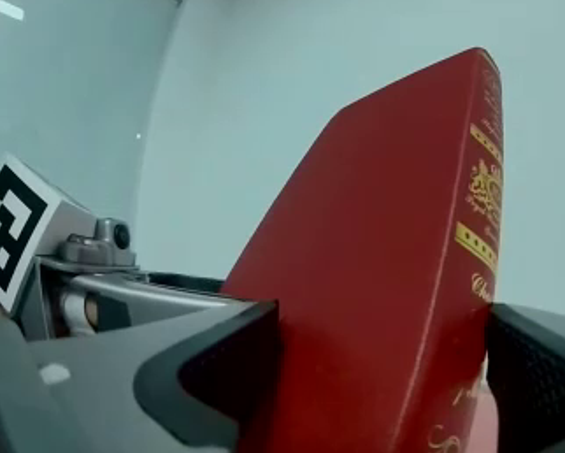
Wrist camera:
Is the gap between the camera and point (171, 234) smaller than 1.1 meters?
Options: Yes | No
No
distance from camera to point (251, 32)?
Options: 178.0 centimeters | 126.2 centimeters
126.2 centimeters
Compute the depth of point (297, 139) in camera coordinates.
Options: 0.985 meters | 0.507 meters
0.985 meters
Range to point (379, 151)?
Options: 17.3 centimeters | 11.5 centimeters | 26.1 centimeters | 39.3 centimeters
11.5 centimeters
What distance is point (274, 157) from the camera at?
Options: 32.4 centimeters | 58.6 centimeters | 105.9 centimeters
105.9 centimeters
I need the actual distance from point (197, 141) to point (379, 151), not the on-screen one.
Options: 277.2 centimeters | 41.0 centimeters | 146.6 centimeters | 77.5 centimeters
146.6 centimeters
